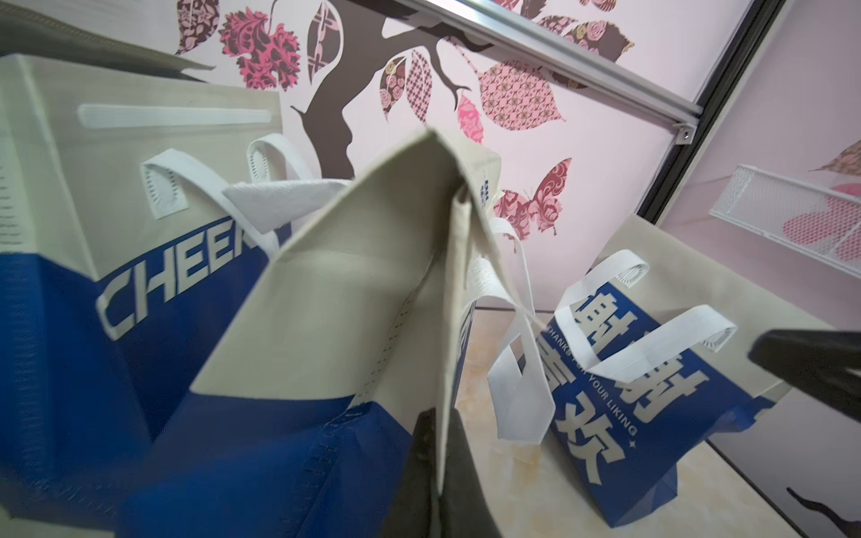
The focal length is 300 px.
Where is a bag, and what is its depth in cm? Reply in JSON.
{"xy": [689, 391], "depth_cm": 26.1}
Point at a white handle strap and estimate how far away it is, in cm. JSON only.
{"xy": [171, 159], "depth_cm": 16.8}
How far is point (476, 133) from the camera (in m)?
0.474
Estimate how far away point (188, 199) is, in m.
0.179
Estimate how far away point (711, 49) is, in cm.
52.5
